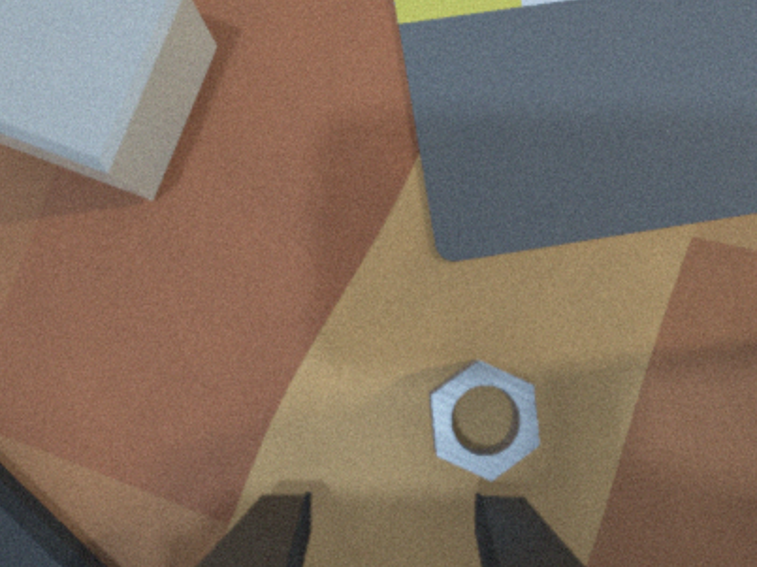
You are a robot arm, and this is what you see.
Compute the distance along the gripper's forward axis from the finger tips to the card @ 652,74.

Approximately 2.2cm.

Based on the hand-eye camera, up or down to aim at the card @ 652,74?

It has to go up to point at the card @ 652,74.

how far ahead along the gripper direction is the spot at 676,332

Around 1.4cm to go.

tcp to the spot at 639,515 along the approach axis, how far

0.8cm forward.

how far to the nut @ 513,439 from gripper tips in each direction

You'd move 1.9cm to the right, 1.0cm up and 0.3cm forward.

The cube @ 70,59 relative to the end effector axis, up/down, as seen from the wrist camera?

Go 6.8cm up.

Which way, up or down in its own camera frame, should the end effector shift to point directly at the spot at 676,332?

Up from the camera's view.

